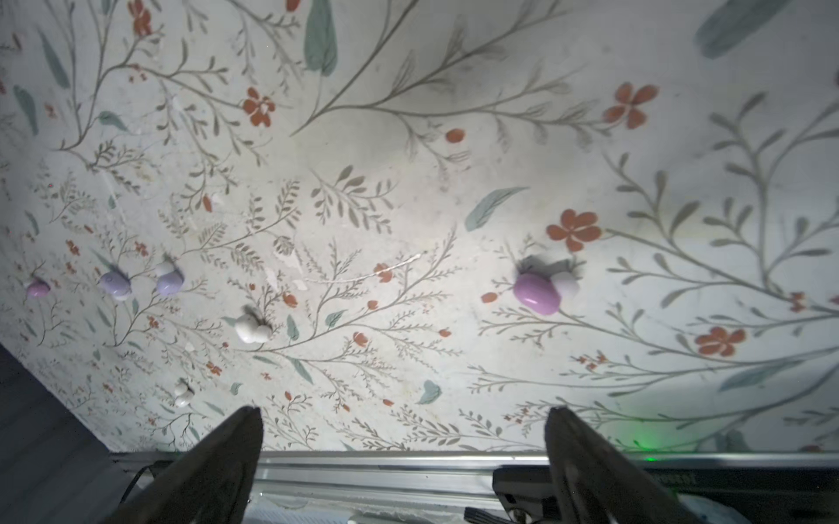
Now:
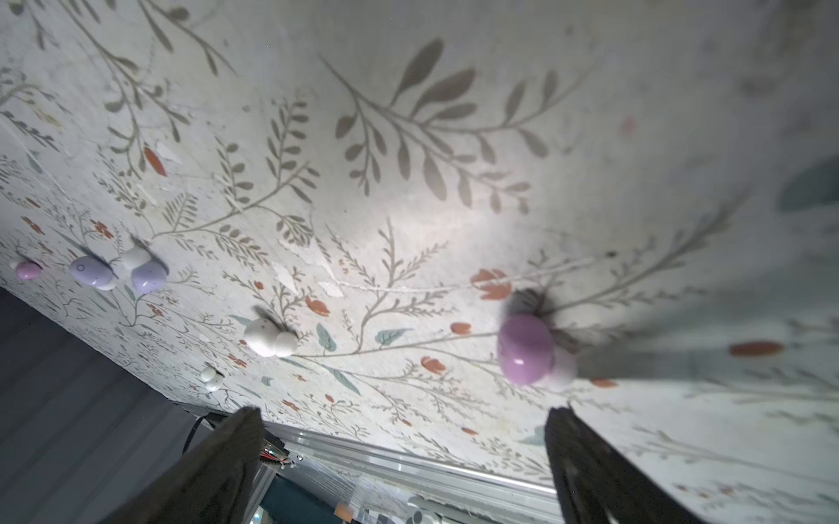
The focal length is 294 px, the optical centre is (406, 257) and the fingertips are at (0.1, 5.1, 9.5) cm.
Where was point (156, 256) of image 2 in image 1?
[178, 269]
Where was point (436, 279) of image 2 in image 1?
[357, 272]
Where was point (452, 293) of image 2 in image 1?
[366, 280]
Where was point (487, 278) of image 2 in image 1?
[380, 269]
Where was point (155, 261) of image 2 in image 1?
[176, 272]
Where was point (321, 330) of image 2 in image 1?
[290, 321]
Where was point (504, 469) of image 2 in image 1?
[416, 442]
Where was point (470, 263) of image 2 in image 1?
[372, 260]
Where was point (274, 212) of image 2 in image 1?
[273, 234]
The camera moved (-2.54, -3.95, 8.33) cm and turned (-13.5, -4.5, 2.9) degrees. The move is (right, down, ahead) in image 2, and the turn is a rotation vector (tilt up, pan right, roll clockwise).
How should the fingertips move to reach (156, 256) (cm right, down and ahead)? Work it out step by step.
Match in image 1: (178, 269)
Lens distortion: small
Without the rotation = (178, 269) rotated by (13.5, 4.5, -2.9) degrees = (209, 211)
Shift in x = 209 - 156 = 53 px
Pixels from centre = 209 - 406 = -197 px
Depth = (focal length * move right - pixels from centre * move ahead) / shift = (294 * (-2.54) - (-197) * 8.33) / 53 = (-746.76 - (-1641.01)) / 53 = 894.25 / 53 = 16.9 cm
Right of the camera = (x - centre x) * depth / focal length = (156 - 406) * 16.9 / 294 = -14.4 cm
Down from the camera = (y - centre y) * depth / focal length = (256 - 257) * 16.9 / 294 = -0.1 cm
From the fingertips = (right, down, depth) - fingertips = (-14.4, -0.1, 16.9) - (0.1, 5.1, 9.5) = (-14.5, -5.2, 7.4) cm
Between the fingers? no
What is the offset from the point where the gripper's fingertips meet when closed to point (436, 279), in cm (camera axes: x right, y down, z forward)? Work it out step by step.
Match in image 1: (357, 272)
Lens distortion: small
Without the rotation = (357, 272) rotated by (13.5, 4.5, -2.9) degrees = (379, 204)
Shift in y = 204 - 279 = -75 px
Pixels from centre = 204 - 257 = -53 px
Depth = (focal length * move down - pixels from centre * move ahead) / shift = (294 * (-3.95) - (-53) * 8.33) / (-75) = (-1161.3 - (-441.49)) / (-75) = -719.81 / (-75) = 9.6 cm
Right of the camera = (x - centre x) * depth / focal length = (436 - 406) * 9.6 / 294 = 1.0 cm
Down from the camera = (y - centre y) * depth / focal length = (279 - 257) * 9.6 / 294 = 0.7 cm
From the fingertips = (right, down, depth) - fingertips = (1.0, 0.7, 9.6) - (0.1, 5.1, 9.5) = (0.9, -4.4, 0.1) cm
Between the fingers? no
